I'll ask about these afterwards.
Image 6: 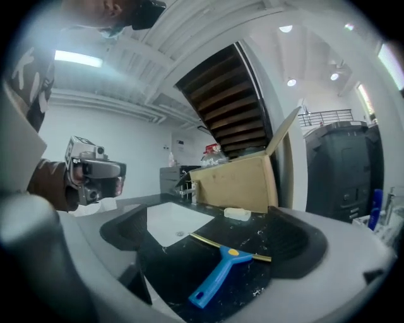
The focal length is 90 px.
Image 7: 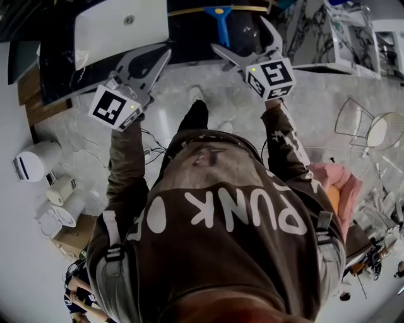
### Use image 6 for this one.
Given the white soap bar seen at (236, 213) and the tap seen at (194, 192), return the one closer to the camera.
the white soap bar

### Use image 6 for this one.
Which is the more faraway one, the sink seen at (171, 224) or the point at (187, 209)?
the point at (187, 209)

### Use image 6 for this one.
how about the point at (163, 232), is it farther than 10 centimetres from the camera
yes

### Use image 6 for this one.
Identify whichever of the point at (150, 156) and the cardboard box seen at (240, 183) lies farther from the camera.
the point at (150, 156)

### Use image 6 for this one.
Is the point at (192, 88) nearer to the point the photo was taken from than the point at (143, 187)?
yes

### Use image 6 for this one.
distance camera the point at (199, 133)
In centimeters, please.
436.4 centimetres

